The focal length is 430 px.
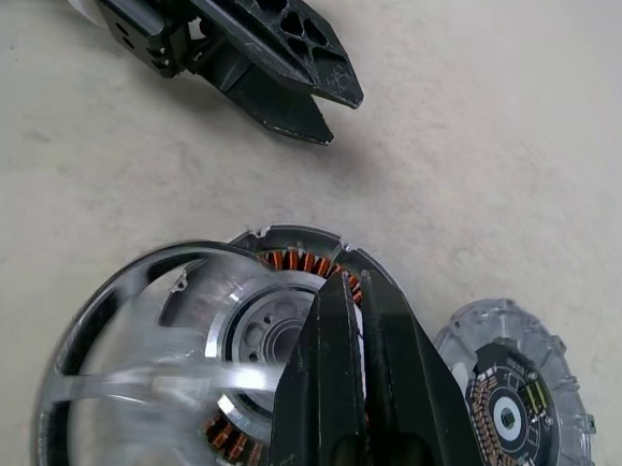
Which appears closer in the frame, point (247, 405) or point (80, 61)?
point (247, 405)

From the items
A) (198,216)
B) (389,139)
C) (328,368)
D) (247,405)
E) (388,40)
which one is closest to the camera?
(328,368)

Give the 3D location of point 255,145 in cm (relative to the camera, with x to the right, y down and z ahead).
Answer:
(-2.7, -4.3, 20.5)

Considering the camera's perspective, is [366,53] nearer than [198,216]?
No

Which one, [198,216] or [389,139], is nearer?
[198,216]

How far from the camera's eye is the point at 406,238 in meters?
0.199

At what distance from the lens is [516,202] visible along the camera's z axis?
22.7 cm

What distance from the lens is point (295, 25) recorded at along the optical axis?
0.514 feet

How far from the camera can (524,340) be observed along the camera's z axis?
0.177 meters

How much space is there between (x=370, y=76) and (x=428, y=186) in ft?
0.263

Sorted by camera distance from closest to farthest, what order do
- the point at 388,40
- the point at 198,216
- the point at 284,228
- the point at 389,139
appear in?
1. the point at 284,228
2. the point at 198,216
3. the point at 389,139
4. the point at 388,40

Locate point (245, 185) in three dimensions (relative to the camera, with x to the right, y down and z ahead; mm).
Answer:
(-30, -22, 194)

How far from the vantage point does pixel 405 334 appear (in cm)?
7.5

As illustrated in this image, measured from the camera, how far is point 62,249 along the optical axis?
6.32 inches

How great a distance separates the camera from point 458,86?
0.265m

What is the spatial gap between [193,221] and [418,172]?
0.117 metres

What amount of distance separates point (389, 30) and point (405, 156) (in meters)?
0.107

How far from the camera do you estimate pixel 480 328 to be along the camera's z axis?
6.71 inches

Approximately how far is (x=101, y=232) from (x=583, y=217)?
0.243 meters

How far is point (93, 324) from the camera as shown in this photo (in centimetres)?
10.8

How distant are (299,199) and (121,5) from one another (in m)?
0.102

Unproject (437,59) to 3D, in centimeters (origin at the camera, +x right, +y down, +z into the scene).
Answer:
(8.3, -11.4, 27.4)

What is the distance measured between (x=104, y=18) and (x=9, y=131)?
2.70 inches
